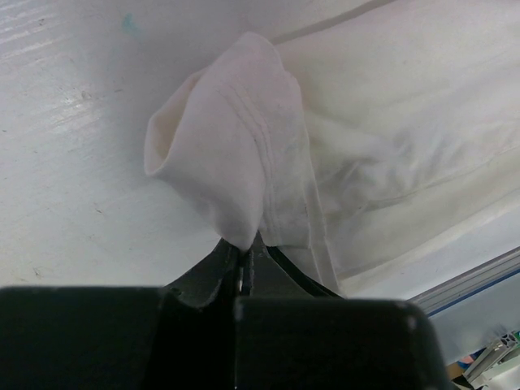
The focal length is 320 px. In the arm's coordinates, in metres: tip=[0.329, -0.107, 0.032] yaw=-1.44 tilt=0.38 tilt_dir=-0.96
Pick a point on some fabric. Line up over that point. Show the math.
Fabric: at (358, 141)
Going straight down, the gripper lands at: (233, 203)
Gap right in the picture ≈ 0.065 m
Gap up in the picture ≈ 0.028 m
Picture right, in the arm's axes = (cos(yaw), sin(yaw)) = (cos(-1.44), sin(-1.44)) = (0.130, -0.991)
Picture up, in the arm's axes = (-sin(yaw), cos(yaw)) = (0.991, 0.130)
Move = gap right × picture right + gap up × picture up = 0.065 × (0.130, -0.991) + 0.028 × (0.991, 0.130) = (0.036, -0.061) m
New position = tip + move = (0.329, -0.107) + (0.036, -0.061) = (0.365, -0.168) m
Distance to move = √(0.036² + (-0.061)²) = 0.071 m
Lined up before the move (within 0.02 m)? 0.071 ≥ 0.02, so no
